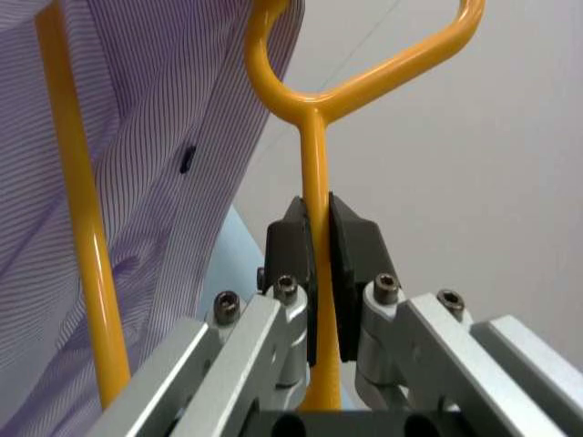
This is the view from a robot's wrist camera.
camera range to the spot at 440,146: 57 cm.
camera range to the spot at 443,137: 57 cm.
camera range to the spot at 421,160: 58 cm.
camera range to the spot at 359,179: 59 cm.
camera range to the spot at 332,59: 60 cm.
camera range to the spot at 451,221: 56 cm.
direct distance the spot at 510,237–the spot at 440,146: 18 cm.
